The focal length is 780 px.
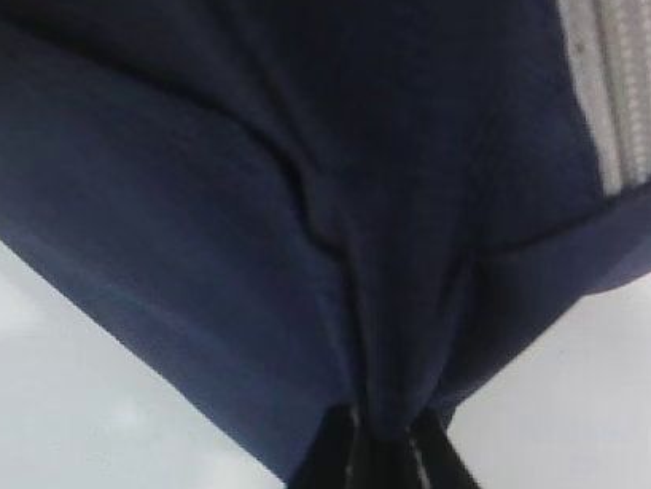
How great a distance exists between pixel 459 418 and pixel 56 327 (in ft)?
0.46

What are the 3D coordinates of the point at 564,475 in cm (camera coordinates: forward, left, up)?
(24.1, -7.5, -7.2)

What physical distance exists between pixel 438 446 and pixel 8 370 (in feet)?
0.69

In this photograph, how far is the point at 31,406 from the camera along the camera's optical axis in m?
0.27

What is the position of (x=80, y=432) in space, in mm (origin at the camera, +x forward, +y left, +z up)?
(261, 80, -62)

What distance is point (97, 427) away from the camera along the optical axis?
0.857 feet

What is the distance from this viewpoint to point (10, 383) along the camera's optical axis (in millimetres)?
269

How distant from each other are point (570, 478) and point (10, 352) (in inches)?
7.45

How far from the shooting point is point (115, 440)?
25.9 cm

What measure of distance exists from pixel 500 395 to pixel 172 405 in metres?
0.11

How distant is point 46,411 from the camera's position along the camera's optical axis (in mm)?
265

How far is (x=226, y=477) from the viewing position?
25.2 cm

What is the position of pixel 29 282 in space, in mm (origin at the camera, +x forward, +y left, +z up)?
(279, 102, -13)

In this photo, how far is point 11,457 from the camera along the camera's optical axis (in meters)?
0.26

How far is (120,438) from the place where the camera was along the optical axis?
0.26m

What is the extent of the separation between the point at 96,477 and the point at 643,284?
0.623ft

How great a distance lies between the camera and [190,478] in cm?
25.3
